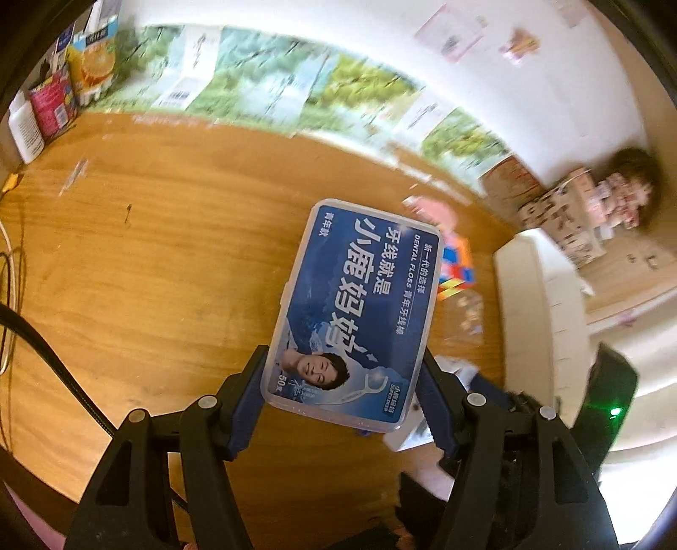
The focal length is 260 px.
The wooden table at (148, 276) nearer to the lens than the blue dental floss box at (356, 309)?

nope

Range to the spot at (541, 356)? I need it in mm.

242 mm

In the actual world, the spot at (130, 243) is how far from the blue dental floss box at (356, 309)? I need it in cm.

20.8 cm

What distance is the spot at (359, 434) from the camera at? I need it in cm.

20.0 cm

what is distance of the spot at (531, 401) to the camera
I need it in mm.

169 mm

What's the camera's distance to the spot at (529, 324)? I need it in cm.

27.6 cm

